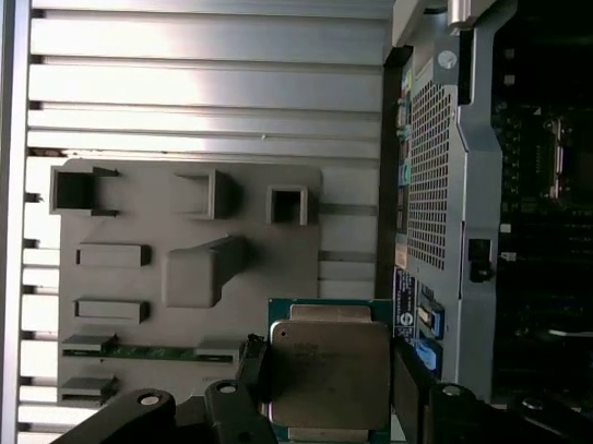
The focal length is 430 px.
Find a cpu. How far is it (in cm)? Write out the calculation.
Location: (330, 383)
Edge pixels: (326, 442), (331, 307)
Apparent size = sqrt((331 - 326)^2 + (442 - 307)^2) = 135 px
Real size ≈ 4.8 cm
Depth = focal length * real size / apparent size = 430 * 4.8 / 135 = 15.3 cm
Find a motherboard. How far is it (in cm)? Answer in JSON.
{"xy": [582, 270], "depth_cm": 34.4}
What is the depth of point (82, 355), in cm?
33.9
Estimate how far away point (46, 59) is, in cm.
37.0
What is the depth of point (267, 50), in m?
0.365
